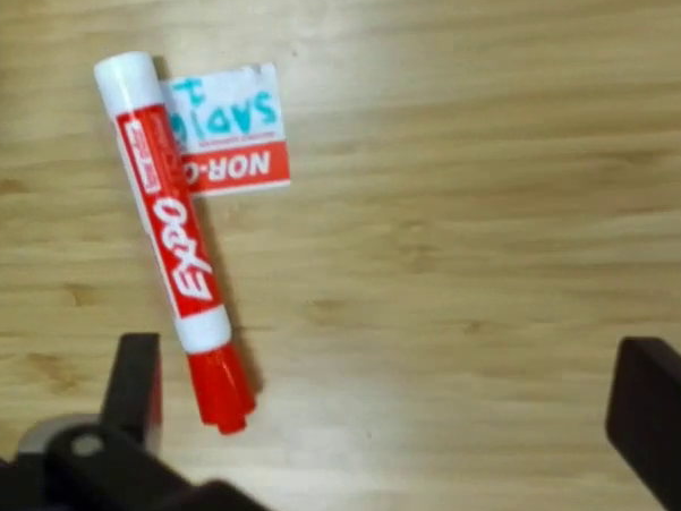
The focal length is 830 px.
How long would a straight line from the red EXPO marker @ 170,226 to the paper label @ 246,129 be (cm)?

4.0

Distance, the surface at 130,161 to the surface at 649,235 (cm)?

15.7

distance the surface at 385,100 and the surface at 444,58
(Unit: cm)

2.1

Camera distance of the surface at 406,32 (cm)?

25.5

Need depth of the paper label @ 246,129 from the camera. (Unit: cm)

26.3

What distance separates the red EXPO marker @ 170,226 from the camera (cm)?

25.2

